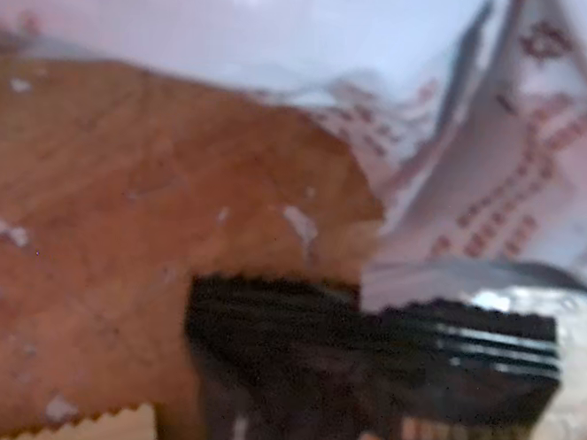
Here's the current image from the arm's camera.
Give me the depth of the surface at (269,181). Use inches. 3.1
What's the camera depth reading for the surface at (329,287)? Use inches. 3.2
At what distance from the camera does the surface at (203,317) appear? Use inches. 3.2
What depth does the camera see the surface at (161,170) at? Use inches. 3.1
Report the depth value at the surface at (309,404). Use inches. 3.0
